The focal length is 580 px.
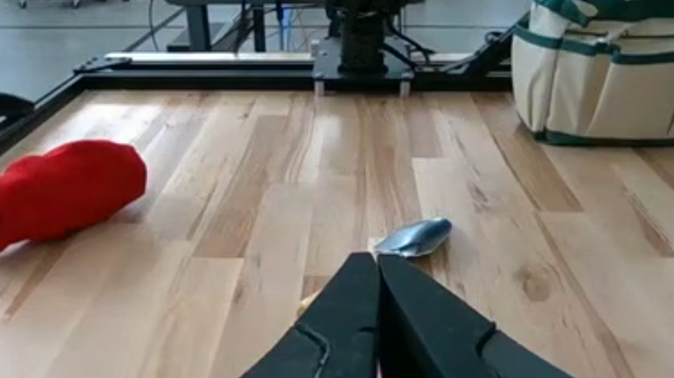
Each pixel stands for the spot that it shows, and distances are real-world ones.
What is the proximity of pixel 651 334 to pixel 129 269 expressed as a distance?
0.339 metres

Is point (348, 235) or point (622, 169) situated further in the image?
point (622, 169)

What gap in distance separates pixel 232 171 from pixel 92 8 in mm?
4295

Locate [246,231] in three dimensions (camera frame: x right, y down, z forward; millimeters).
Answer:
(-71, 34, 451)

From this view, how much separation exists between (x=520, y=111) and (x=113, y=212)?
0.415 metres

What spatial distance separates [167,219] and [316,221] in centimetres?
12.1

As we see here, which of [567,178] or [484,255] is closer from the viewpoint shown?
[484,255]

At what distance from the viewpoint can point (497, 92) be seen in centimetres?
75.0

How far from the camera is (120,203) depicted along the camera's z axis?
1.520ft

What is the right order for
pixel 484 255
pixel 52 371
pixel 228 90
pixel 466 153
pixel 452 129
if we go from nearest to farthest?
1. pixel 52 371
2. pixel 484 255
3. pixel 466 153
4. pixel 452 129
5. pixel 228 90

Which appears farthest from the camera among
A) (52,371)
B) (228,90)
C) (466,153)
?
(228,90)

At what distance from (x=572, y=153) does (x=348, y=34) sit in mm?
309

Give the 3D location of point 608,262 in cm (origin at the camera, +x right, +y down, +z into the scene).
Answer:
(19.3, 5.2, 41.4)

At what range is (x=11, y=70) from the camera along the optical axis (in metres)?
3.013

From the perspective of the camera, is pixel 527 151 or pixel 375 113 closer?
pixel 527 151

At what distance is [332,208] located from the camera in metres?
0.484

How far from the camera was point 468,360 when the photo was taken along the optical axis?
0.066 m

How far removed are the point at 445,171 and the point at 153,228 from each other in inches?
10.52

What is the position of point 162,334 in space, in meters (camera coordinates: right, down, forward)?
(-0.105, 0.087, 0.345)

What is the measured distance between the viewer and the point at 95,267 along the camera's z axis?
40.5cm

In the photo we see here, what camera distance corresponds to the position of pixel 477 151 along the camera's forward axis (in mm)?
584

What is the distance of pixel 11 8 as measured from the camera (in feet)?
13.959

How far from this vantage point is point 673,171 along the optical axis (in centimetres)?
54.5
